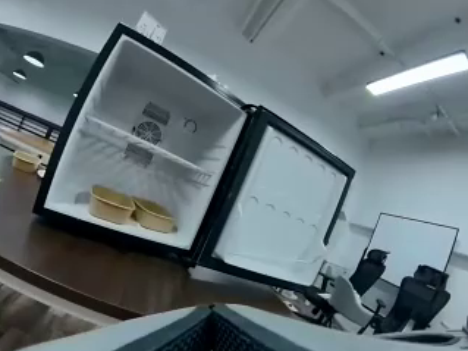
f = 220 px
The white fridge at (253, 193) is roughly 47.3 centimetres across.
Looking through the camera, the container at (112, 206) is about 49.8 centimetres away.
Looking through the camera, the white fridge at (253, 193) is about 59.4 centimetres away.
